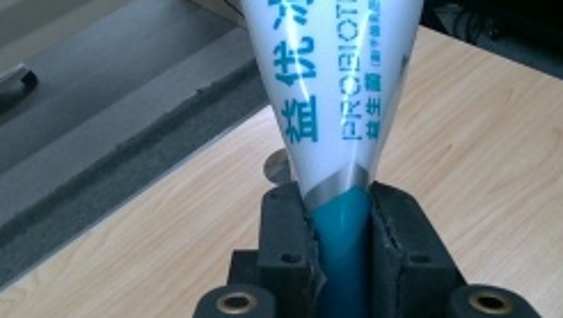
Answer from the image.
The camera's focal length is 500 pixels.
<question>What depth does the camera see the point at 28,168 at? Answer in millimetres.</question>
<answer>Approximately 1546 millimetres</answer>
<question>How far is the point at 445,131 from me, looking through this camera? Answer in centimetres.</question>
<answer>Approximately 47 centimetres</answer>
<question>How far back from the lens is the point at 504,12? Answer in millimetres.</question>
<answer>Approximately 1384 millimetres</answer>
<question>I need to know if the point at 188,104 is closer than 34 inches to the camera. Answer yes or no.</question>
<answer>No</answer>
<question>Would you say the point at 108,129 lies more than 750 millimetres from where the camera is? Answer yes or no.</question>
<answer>Yes</answer>
